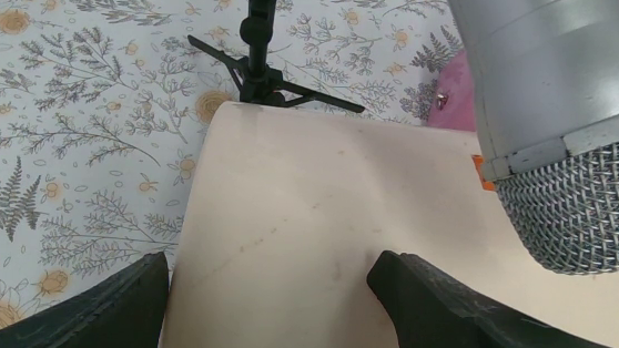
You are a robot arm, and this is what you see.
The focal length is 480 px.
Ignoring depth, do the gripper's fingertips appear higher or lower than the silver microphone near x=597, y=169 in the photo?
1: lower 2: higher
1
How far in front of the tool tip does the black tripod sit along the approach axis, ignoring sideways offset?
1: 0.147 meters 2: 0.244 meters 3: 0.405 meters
2
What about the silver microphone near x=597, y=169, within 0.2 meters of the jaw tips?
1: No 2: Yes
2
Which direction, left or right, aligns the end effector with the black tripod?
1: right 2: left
2
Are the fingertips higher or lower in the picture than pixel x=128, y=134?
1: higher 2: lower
2
